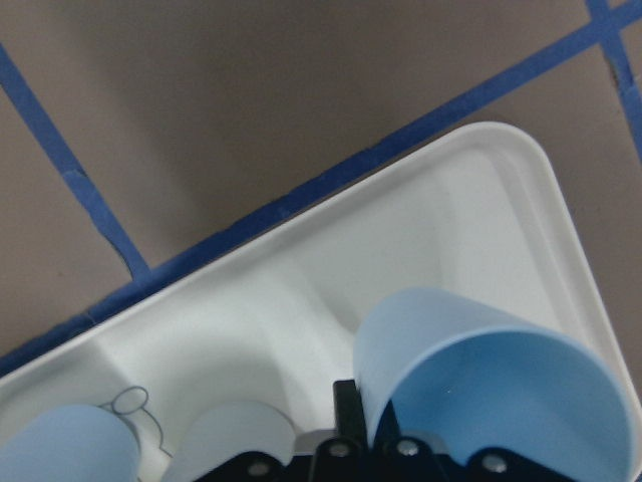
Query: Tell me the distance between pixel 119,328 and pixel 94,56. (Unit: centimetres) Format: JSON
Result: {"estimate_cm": 12.1}
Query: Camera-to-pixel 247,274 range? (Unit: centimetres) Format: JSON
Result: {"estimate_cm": 21.9}
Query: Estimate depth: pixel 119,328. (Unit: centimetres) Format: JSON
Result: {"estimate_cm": 21.9}
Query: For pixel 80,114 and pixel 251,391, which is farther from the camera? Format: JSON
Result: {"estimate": "pixel 251,391"}
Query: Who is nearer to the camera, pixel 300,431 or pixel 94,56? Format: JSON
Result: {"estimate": "pixel 94,56"}
